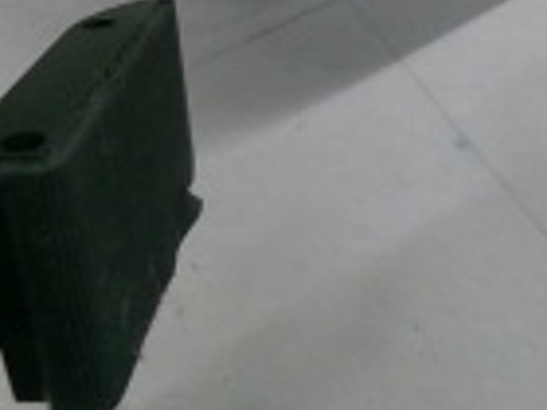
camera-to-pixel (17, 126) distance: 8.2 centimetres
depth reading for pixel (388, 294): 14.6 centimetres
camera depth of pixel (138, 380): 14.2 centimetres
